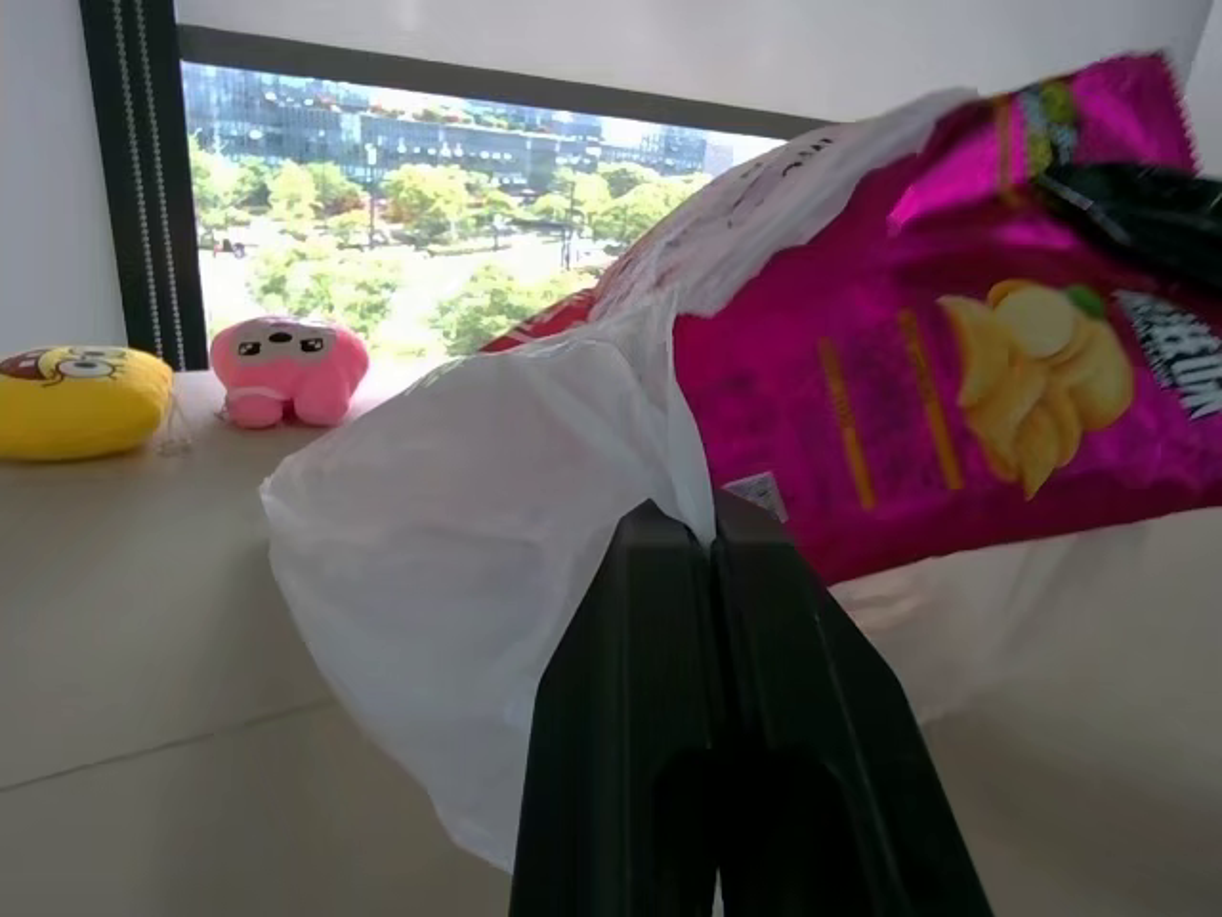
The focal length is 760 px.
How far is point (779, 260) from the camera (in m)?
0.148
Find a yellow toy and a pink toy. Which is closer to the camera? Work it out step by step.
Yellow toy: pixel (73, 402), depth ≈ 41.3 cm
Pink toy: pixel (298, 367), depth ≈ 50.7 cm
Depths: 41.3 < 50.7
Answer: yellow toy
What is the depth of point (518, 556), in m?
0.123
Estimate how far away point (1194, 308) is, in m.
0.149
